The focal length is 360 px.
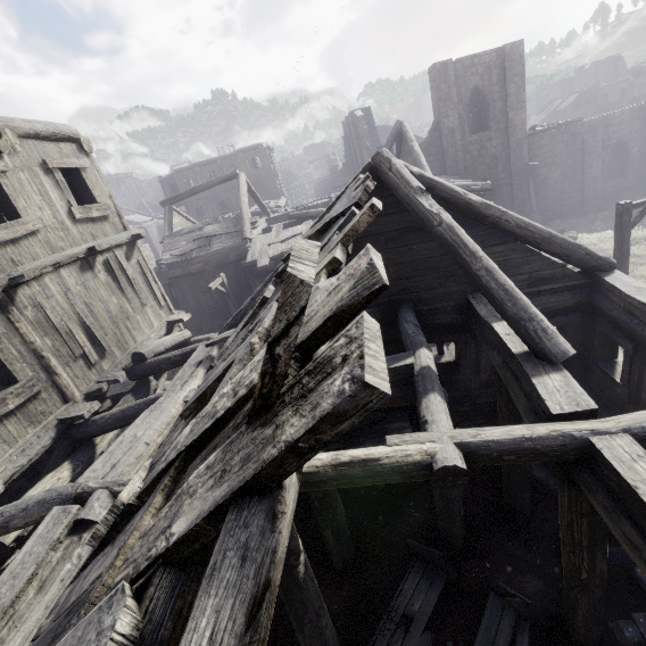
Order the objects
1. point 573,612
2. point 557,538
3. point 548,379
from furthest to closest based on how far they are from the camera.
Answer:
point 557,538, point 573,612, point 548,379

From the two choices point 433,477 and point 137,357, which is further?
point 137,357

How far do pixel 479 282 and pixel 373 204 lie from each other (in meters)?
3.37

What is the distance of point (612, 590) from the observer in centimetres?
686

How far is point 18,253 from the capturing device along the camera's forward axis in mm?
7494

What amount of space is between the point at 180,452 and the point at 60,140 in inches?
404

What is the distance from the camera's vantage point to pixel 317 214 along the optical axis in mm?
17890

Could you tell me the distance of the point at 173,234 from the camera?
19.4 m

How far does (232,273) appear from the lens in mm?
18373

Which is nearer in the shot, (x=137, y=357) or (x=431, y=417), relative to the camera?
(x=431, y=417)

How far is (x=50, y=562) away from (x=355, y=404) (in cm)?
507

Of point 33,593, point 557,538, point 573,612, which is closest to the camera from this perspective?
point 33,593

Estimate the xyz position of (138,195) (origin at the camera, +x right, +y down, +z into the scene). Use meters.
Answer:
(-38.56, -26.75, 76.21)

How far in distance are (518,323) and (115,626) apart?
5541 millimetres

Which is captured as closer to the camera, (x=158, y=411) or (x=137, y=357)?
(x=158, y=411)

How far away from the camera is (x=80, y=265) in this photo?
8.81 metres

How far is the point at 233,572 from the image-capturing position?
1074 mm

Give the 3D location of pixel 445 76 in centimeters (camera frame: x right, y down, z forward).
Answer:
(818, -1646, 2412)

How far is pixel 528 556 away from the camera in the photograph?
25.3 ft

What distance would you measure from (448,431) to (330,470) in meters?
1.50

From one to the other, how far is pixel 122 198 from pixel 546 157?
7201cm

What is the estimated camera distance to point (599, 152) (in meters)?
26.2

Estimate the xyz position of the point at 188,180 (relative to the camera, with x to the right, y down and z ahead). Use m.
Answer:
(-14.39, -15.27, 38.95)
